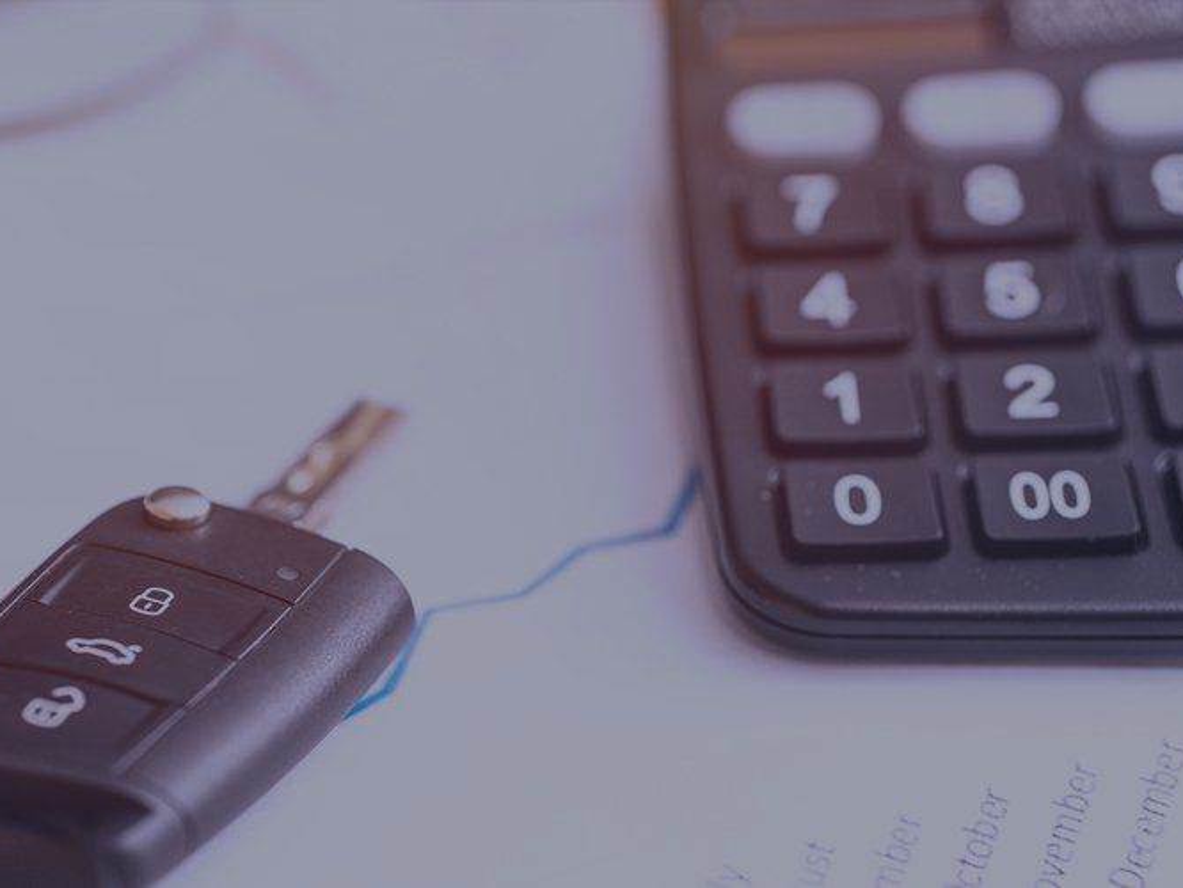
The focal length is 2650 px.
Need depth of the double zero key seen at (1054, 505) from the camera. Reply in plain English. Answer: The double zero key seen at (1054, 505) lies at roughly 26 cm from the camera.
